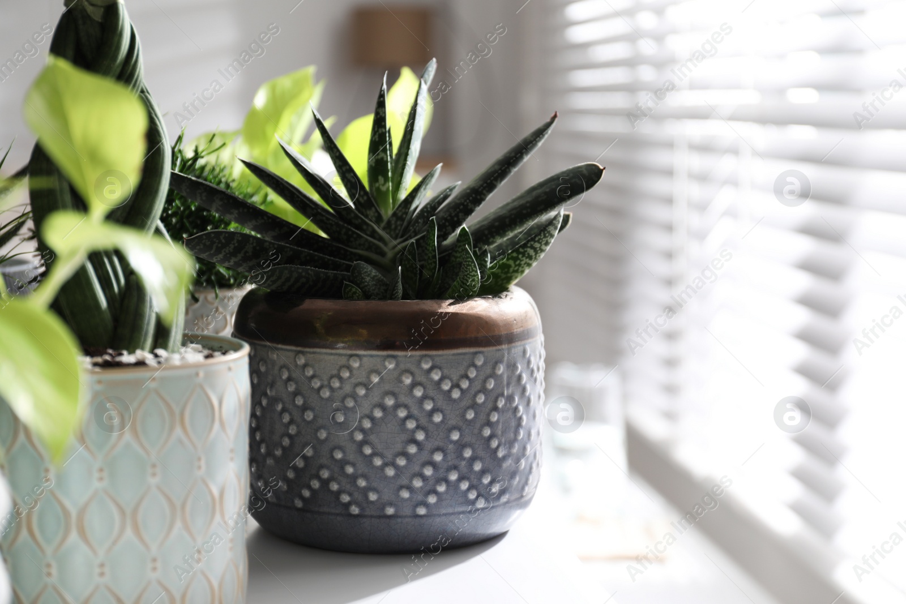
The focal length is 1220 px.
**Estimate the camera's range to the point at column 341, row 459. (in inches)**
Around 22.5 inches.

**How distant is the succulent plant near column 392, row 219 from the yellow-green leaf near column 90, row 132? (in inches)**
Around 9.6 inches.

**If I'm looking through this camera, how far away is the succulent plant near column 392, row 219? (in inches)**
Around 23.8 inches.

